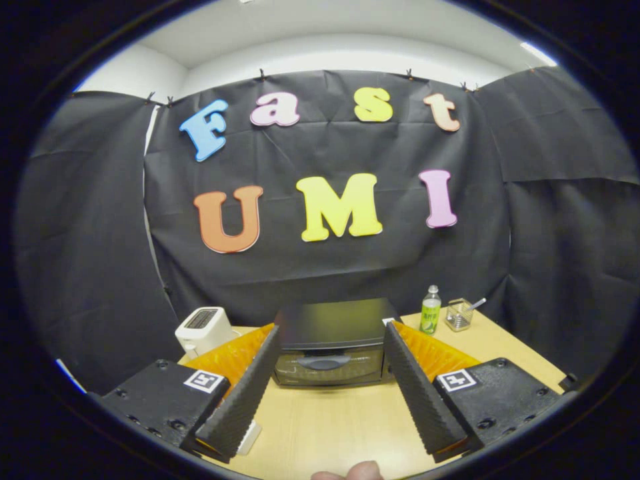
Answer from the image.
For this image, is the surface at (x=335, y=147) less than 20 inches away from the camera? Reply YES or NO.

NO

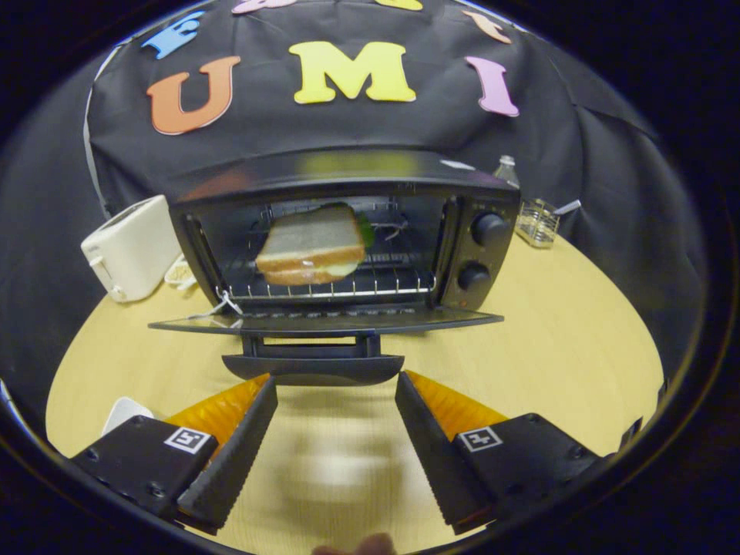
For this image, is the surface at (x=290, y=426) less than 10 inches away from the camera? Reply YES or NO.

YES

